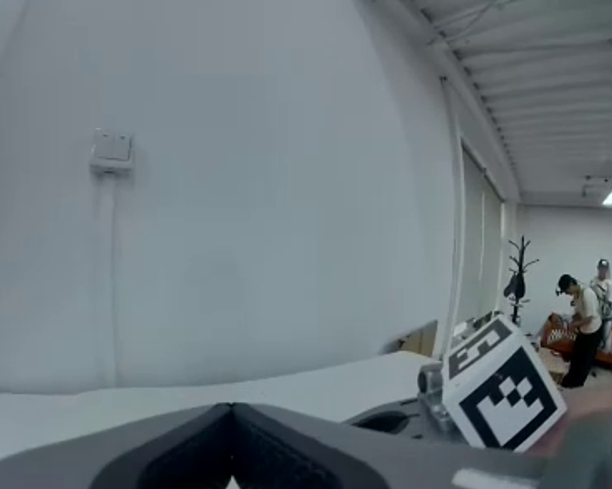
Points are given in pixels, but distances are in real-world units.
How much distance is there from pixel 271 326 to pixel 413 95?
1435mm

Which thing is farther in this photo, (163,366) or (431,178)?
(431,178)

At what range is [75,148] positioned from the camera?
1.147 feet

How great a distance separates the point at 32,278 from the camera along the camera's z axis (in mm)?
284

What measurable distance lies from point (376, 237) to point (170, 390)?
850mm

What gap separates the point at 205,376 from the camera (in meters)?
0.511

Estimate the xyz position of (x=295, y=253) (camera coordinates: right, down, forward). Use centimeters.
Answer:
(-2.9, 2.5, 70.2)

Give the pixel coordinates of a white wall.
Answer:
(205, 163)

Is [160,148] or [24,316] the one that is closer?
[24,316]

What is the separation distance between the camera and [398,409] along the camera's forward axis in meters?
0.196

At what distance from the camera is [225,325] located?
55.5 centimetres

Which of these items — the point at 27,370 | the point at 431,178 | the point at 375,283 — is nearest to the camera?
the point at 27,370

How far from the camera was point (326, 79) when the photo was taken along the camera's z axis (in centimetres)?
82.9

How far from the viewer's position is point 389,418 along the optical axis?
192 mm

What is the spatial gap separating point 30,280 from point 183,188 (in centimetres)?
36.9

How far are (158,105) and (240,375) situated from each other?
0.682 m

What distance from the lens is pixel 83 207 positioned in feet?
1.185

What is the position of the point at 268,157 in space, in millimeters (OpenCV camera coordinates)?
(-91, -231, 653)
